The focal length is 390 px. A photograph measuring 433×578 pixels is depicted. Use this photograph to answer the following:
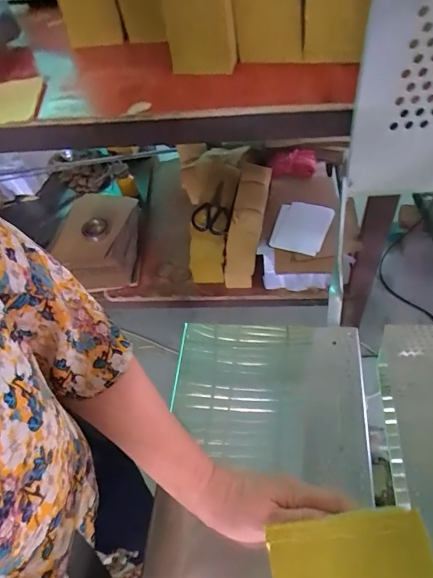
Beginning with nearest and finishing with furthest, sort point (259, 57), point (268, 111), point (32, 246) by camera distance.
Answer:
point (32, 246), point (268, 111), point (259, 57)

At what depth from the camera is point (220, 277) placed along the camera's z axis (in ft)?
3.636

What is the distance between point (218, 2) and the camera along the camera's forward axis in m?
0.645

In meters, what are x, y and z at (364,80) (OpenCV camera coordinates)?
(0.235, -0.325, 0.636)

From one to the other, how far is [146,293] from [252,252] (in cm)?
33.8

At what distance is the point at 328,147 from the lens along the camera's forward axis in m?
1.108

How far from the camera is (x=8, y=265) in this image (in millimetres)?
291

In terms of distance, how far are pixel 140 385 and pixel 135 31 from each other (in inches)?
29.45

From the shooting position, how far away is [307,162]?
108.6 centimetres

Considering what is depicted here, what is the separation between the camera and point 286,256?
94.4 cm

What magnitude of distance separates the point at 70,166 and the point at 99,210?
40.8 cm

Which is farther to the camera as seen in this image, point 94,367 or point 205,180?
point 205,180

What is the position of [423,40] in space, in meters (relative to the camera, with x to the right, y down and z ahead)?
(0.245, -0.289, 0.475)

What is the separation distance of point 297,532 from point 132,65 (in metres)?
0.807

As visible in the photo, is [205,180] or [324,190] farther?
[205,180]

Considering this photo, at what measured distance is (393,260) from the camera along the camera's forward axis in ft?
5.395

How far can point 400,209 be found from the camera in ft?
4.843

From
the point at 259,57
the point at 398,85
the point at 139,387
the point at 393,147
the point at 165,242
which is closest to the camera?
the point at 139,387

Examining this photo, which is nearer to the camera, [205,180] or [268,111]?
[268,111]

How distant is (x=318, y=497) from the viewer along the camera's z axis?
0.319 meters

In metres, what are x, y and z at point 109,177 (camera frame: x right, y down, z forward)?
(-0.355, -0.367, 1.370)

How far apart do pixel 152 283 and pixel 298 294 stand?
422 mm

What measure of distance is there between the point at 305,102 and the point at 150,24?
13.01 inches
